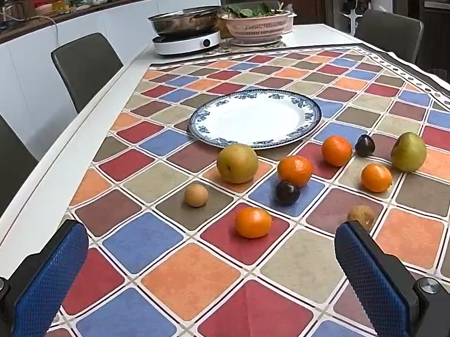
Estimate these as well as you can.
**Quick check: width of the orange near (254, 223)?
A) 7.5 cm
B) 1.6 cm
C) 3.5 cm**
C

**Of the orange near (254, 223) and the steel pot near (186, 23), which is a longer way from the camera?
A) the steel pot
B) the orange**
A

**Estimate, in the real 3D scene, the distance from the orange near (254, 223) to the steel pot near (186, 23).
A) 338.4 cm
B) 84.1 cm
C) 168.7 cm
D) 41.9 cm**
B

